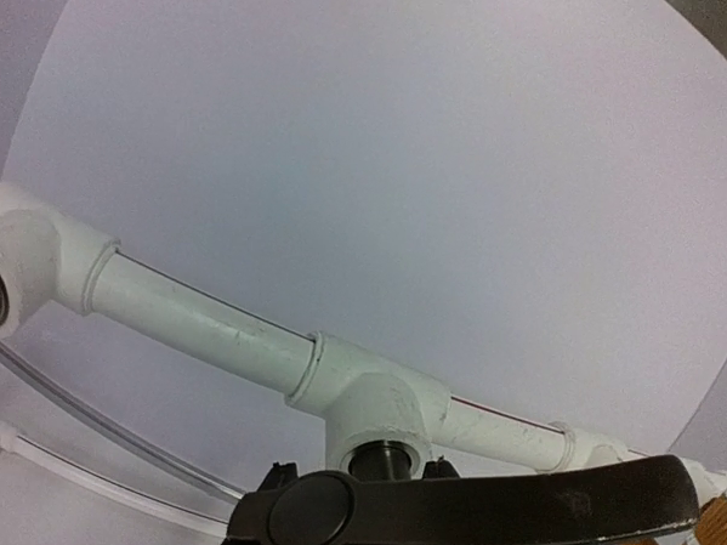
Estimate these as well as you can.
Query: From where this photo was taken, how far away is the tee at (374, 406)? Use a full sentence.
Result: From the viewpoint of this photo, the tee at (374, 406) is 14.1 centimetres away.
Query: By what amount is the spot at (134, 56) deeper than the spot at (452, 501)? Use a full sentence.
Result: In this image, the spot at (134, 56) is behind the spot at (452, 501) by roughly 35.3 centimetres.
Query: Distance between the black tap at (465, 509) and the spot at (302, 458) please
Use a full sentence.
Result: The spot at (302, 458) lies at a distance from the black tap at (465, 509) of about 53.6 centimetres.
